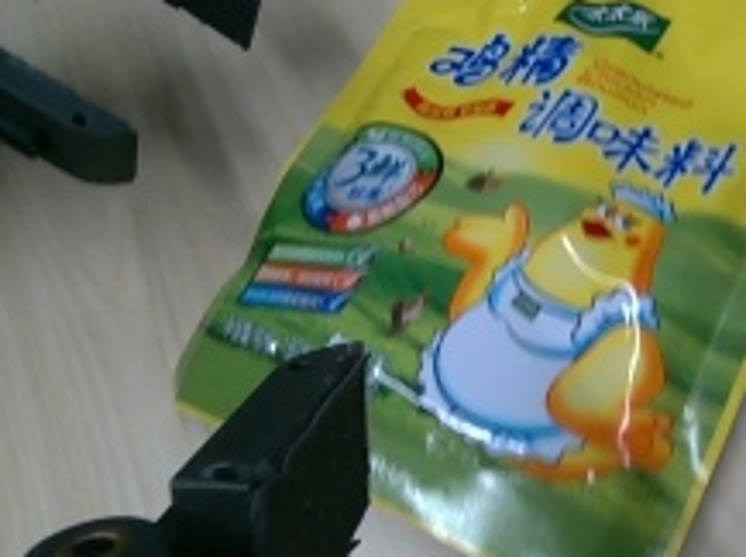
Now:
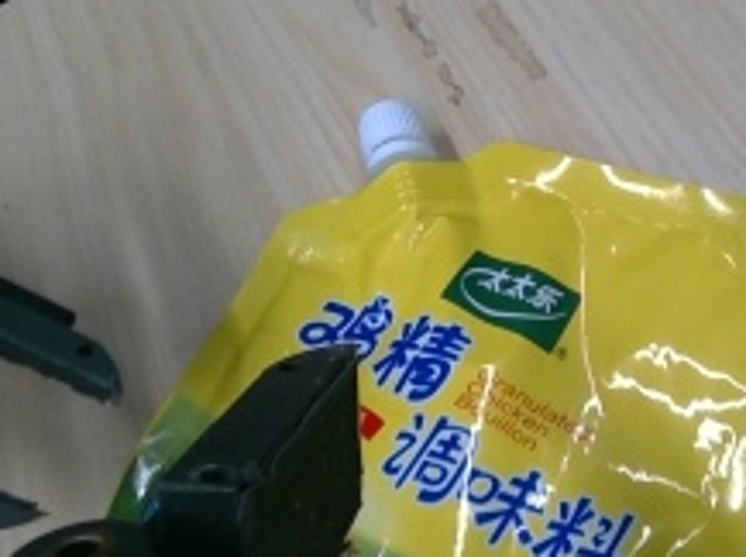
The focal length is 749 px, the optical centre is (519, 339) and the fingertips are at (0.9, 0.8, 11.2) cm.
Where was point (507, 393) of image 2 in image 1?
[618, 74]
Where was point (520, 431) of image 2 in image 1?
[632, 100]
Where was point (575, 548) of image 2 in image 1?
[690, 169]
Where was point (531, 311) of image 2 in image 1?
[630, 26]
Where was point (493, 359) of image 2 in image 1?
[603, 53]
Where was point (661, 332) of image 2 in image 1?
[742, 29]
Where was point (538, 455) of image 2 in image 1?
[648, 117]
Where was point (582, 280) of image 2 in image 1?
[670, 9]
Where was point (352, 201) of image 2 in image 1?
out of view
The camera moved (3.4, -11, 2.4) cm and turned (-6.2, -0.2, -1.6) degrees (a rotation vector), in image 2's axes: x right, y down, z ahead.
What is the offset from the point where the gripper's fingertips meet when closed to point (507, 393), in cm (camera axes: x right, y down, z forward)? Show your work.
Same point in image 1: (618, 74)
Lens distortion: small
Without the rotation = (618, 74) rotated by (6.2, 0.2, 1.6) degrees = (634, -18)
Disparity in y = -18 − 393 = -411 px
Pixels from centre = -18 − 339 = -357 px
Depth = (focal length × move down − pixels from centre × move ahead) / disparity = (749 × (-11) − (-357) × 2.4) / (-411) = (-8239 − (-856.8)) / (-411) = -7382.2 / (-411) = 18.0 cm
Right of the camera = (x − centre x) × depth / focal length = (507 − 519) × 18.0 / 749 = -0.3 cm
Down from the camera = (y − centre y) × depth / focal length = (393 − 339) × 18.0 / 749 = 1.3 cm
From the fingertips = (right, down, depth) − fingertips = (-0.3, 1.3, 18.0) − (0.9, 0.8, 11.2) = (-1.2, 0.5, 6.8) cm
Would the fingertips close on that exact spot? no
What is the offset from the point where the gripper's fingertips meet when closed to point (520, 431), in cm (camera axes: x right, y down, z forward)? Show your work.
Same point in image 1: (632, 100)
Lens distortion: small
Without the rotation = (632, 100) rotated by (6.2, 0.2, 1.6) degrees = (648, 10)
Disparity in y = 10 − 431 = -421 px
Pixels from centre = 10 − 339 = -329 px
Depth = (focal length × move down − pixels from centre × move ahead) / disparity = (749 × (-11) − (-329) × 2.4) / (-421) = (-8239 − (-789.6)) / (-421) = -7449.4 / (-421) = 17.7 cm
Right of the camera = (x − centre x) × depth / focal length = (520 − 519) × 17.7 / 749 = 0.0 cm
Down from the camera = (y − centre y) × depth / focal length = (431 − 339) × 17.7 / 749 = 2.2 cm
From the fingertips = (right, down, depth) − fingertips = (0.0, 2.2, 17.7) − (0.9, 0.8, 11.2) = (-0.9, 1.4, 6.5) cm
Would the fingertips close on that exact spot? no
